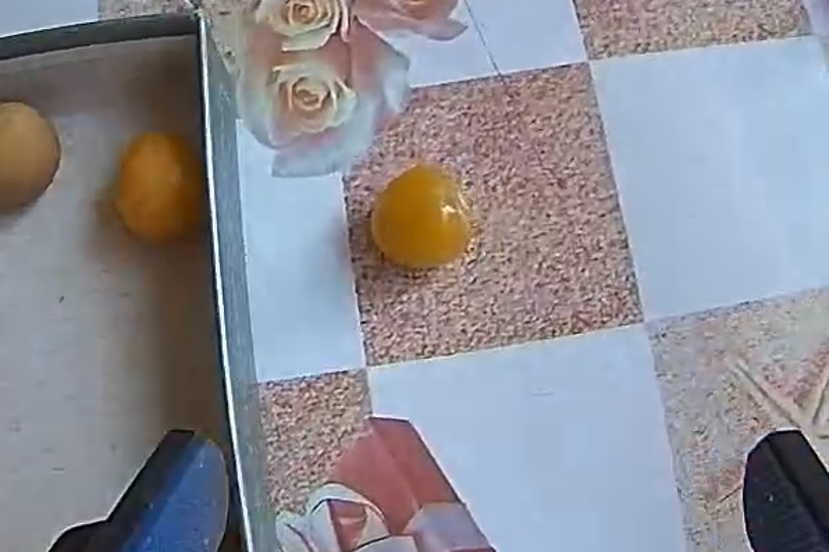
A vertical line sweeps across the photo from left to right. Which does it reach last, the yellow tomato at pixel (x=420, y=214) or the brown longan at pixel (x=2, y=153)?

The yellow tomato

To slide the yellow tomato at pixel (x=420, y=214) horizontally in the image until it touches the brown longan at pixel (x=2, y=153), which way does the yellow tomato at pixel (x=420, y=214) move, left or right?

Left

